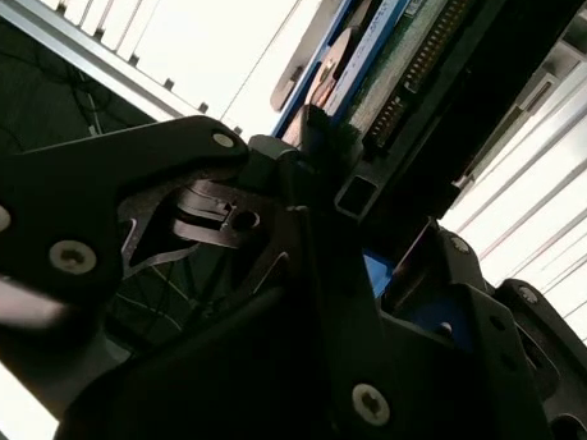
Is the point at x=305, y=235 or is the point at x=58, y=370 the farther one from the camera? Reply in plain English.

The point at x=305, y=235 is more distant.

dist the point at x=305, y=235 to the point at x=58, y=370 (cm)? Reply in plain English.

~5 centimeters

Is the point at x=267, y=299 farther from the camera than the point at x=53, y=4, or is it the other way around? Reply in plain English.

The point at x=53, y=4 is more distant.

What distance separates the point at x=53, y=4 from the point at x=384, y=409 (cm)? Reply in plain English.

That's roughly 51 centimeters.

